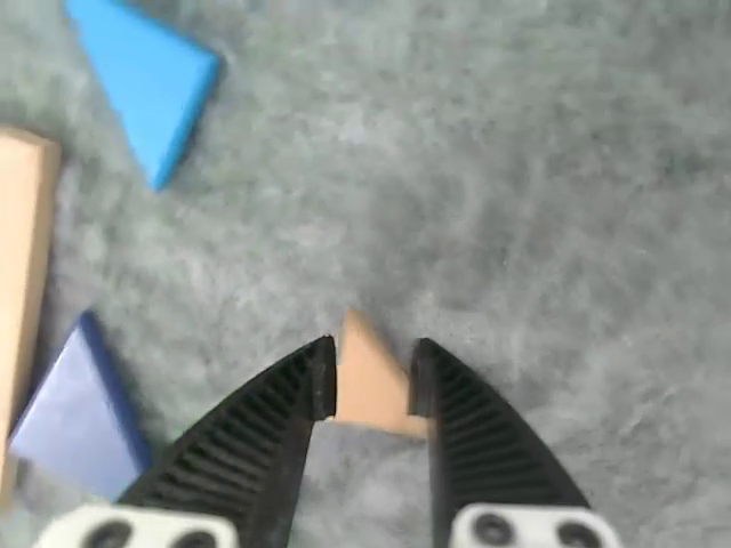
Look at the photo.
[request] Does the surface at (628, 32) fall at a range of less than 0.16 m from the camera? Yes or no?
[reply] Yes.
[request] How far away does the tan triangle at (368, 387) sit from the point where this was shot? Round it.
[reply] 0.15 m.
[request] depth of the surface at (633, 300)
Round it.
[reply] 0.14 m.
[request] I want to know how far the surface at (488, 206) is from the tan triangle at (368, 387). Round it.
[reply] 0.06 m.
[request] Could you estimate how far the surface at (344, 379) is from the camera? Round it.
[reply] 0.15 m.
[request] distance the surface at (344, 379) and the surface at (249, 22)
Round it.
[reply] 0.09 m.
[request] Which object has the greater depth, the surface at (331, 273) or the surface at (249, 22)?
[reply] The surface at (331, 273).
